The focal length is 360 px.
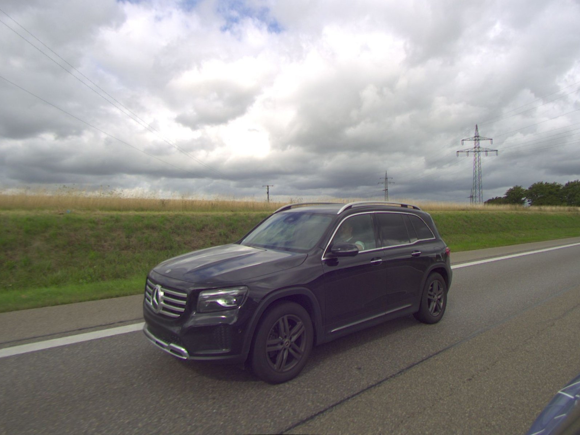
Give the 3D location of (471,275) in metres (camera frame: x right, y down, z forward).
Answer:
(4.48, 1.39, 9.06)

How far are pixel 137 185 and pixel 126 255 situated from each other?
6.26 metres

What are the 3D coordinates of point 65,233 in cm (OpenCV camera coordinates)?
(-581, 41, 916)

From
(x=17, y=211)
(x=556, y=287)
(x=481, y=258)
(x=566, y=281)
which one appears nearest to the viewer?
(x=556, y=287)

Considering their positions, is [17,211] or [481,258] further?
[481,258]

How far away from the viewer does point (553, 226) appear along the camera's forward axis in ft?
120

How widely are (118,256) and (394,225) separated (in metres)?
7.64

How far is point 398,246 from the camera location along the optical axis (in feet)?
15.1

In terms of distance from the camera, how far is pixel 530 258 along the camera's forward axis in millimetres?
12961

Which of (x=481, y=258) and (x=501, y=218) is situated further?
(x=501, y=218)

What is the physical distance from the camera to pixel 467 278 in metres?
8.58

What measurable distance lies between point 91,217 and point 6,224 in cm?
198

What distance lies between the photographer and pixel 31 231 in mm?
8865

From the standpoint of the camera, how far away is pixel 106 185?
14.9 metres

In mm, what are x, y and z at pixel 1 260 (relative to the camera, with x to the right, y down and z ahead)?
(-6454, 925, 7894)

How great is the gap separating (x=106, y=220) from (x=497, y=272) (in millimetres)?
10909

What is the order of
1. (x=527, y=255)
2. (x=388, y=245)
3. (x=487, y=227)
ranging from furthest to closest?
(x=487, y=227) → (x=527, y=255) → (x=388, y=245)

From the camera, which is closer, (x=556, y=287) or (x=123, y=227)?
(x=556, y=287)

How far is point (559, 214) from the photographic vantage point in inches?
1690

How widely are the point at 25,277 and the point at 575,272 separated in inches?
521

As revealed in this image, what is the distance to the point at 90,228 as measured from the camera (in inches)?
386

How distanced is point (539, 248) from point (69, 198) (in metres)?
20.2

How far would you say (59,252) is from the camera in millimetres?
8780
